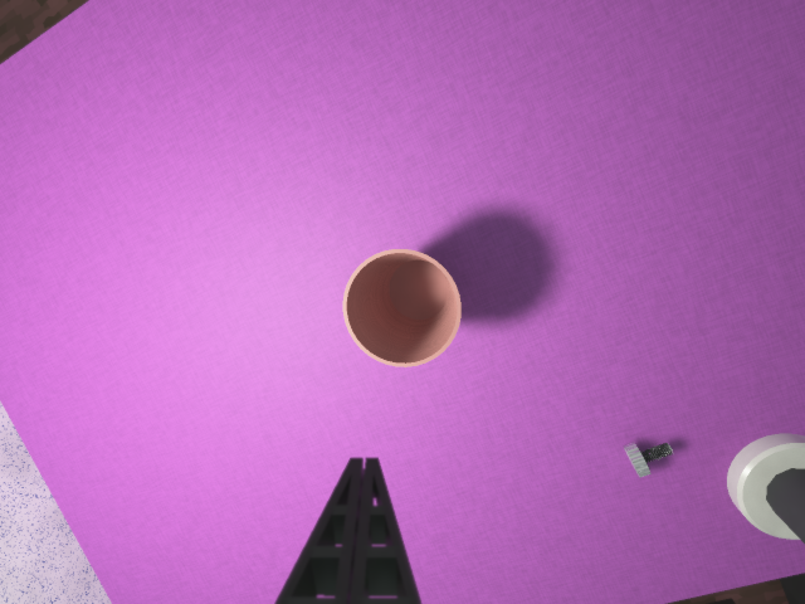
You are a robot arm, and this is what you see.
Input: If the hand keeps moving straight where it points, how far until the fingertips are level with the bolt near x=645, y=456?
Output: About 20 cm
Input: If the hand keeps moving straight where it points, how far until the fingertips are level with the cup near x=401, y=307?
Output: About 29 cm
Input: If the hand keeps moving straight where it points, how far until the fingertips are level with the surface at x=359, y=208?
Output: About 33 cm
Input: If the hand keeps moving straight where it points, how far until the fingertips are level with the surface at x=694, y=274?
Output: About 27 cm
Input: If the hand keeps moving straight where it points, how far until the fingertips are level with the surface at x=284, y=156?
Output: About 36 cm
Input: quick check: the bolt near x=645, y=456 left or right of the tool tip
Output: Right
